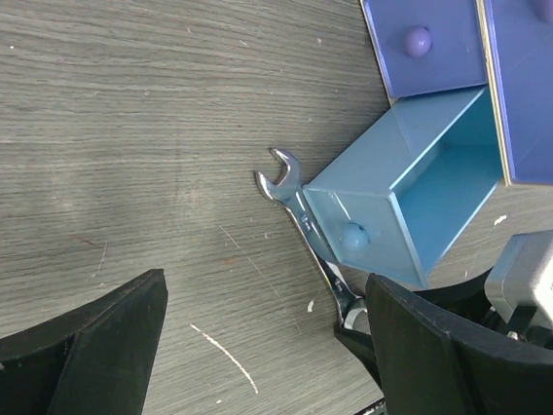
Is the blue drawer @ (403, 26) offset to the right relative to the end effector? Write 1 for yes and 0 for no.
1

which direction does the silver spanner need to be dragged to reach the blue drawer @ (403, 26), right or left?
right

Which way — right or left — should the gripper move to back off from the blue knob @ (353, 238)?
left

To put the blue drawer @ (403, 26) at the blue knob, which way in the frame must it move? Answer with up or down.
down

